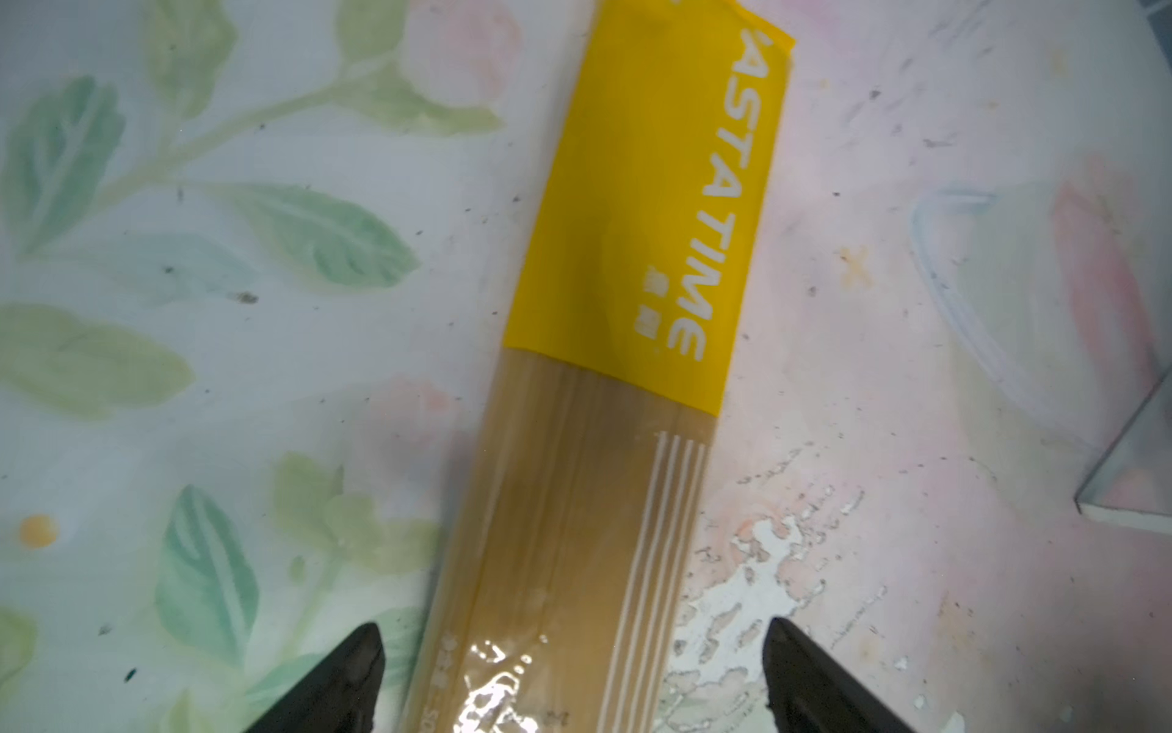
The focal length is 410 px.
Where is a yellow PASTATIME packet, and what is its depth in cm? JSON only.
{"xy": [641, 248], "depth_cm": 14.0}
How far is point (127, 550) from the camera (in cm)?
11.6
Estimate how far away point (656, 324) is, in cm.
14.2
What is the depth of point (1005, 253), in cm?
23.7
